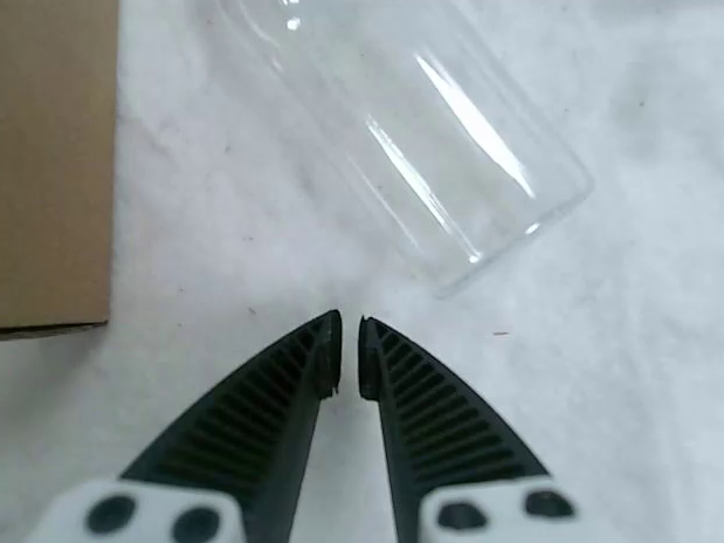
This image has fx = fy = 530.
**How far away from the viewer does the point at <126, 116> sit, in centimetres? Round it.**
17 cm

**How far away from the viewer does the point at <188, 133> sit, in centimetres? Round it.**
17 cm

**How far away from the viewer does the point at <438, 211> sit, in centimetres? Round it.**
16 cm

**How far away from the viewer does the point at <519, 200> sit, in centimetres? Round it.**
16 cm

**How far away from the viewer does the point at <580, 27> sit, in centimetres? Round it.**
16 cm

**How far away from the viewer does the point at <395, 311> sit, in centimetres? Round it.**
16 cm

